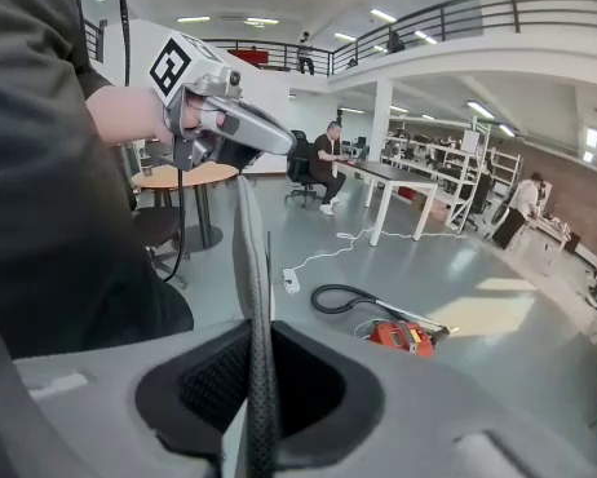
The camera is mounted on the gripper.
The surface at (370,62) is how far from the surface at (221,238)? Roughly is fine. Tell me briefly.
Around 4.6 m, point to point.
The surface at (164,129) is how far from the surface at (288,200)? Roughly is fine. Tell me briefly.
Around 3.0 m, point to point.
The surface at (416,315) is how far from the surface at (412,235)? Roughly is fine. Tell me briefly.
Around 1.5 m, point to point.
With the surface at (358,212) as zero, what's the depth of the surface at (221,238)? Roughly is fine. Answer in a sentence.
That's about -1.0 m.
